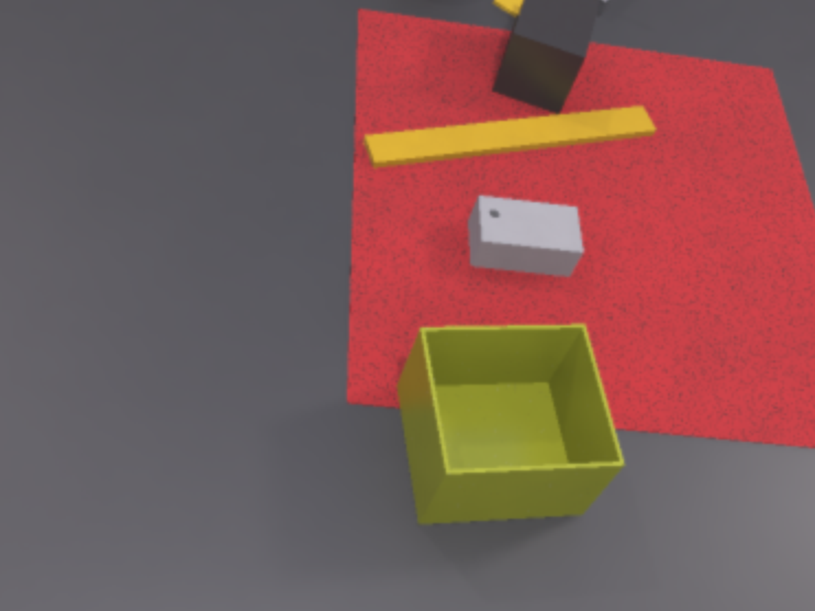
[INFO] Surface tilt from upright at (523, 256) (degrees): 2
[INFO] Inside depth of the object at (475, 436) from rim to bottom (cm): 6.3
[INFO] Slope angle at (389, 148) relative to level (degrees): 1
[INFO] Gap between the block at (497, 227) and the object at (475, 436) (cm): 7.9
